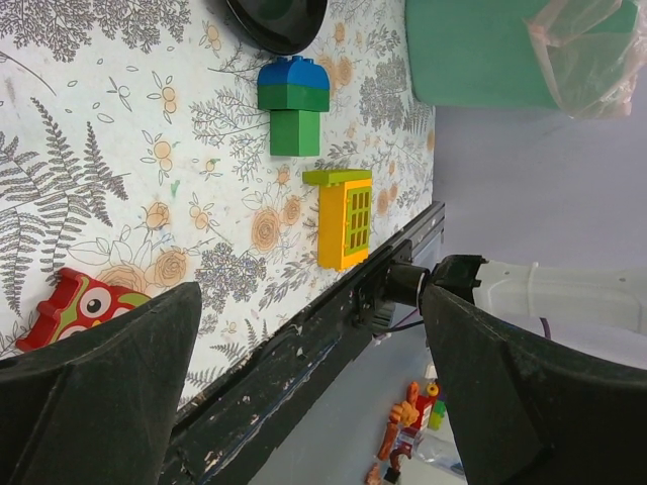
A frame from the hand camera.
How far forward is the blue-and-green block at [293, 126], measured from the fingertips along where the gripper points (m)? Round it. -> 0.21 m along the approach axis.
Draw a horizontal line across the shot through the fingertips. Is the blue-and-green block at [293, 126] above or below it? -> In the shot, the blue-and-green block at [293, 126] is above the fingertips.
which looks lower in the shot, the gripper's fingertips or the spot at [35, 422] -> In the shot, the spot at [35, 422] appears lower than the gripper's fingertips.
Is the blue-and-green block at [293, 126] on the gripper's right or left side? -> Should be left.
